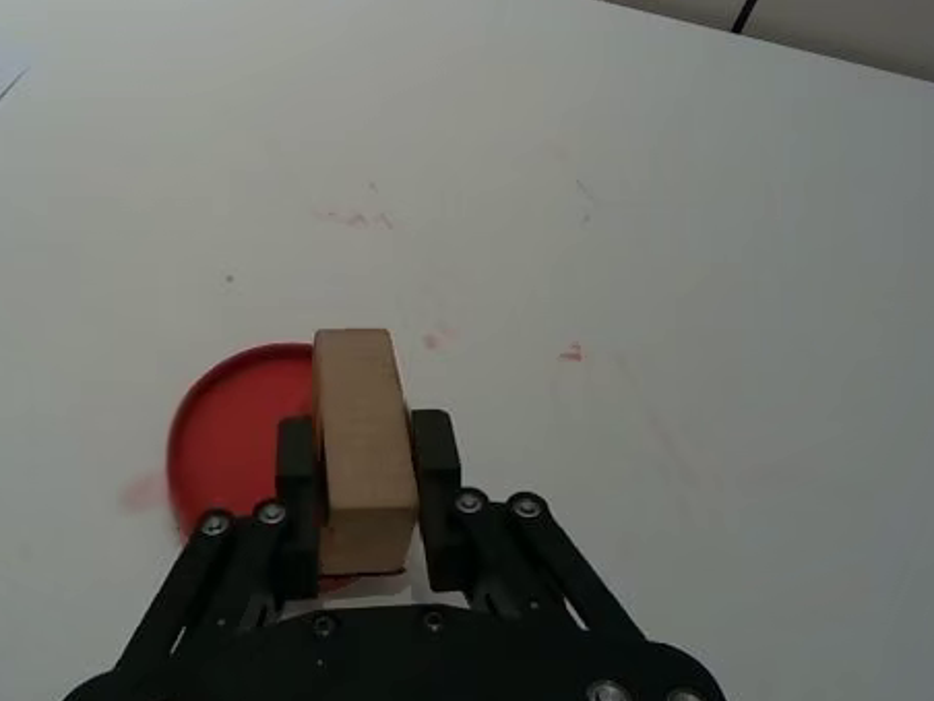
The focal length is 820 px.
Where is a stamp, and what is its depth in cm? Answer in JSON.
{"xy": [364, 447], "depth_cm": 16.2}
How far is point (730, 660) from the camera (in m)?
0.20
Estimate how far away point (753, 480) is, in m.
0.23
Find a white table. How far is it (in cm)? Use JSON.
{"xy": [614, 209], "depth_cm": 29.0}
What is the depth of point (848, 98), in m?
0.35
